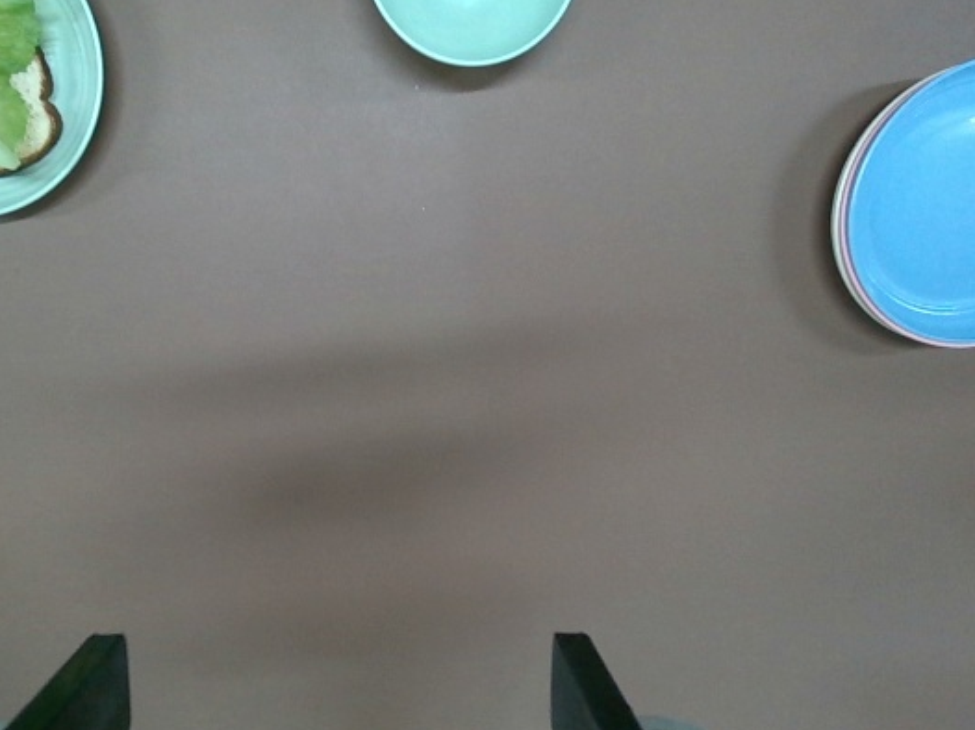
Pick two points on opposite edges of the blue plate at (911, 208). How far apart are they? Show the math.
Real span ≈ 17.1 cm
Edge pixels: (909, 97), (909, 336)
Span in the image = 336 - 97 = 239 px
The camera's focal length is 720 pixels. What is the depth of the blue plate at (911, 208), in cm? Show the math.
Distance = focal length · real span / span in the image = 720 · 17.1 / 239 = 51.5 cm
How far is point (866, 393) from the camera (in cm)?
56.3
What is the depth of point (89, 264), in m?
0.512
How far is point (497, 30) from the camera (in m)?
0.474
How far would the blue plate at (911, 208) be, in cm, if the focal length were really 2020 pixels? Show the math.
Distance = focal length · real span / span in the image = 2020 · 17.1 / 239 = 144.5 cm
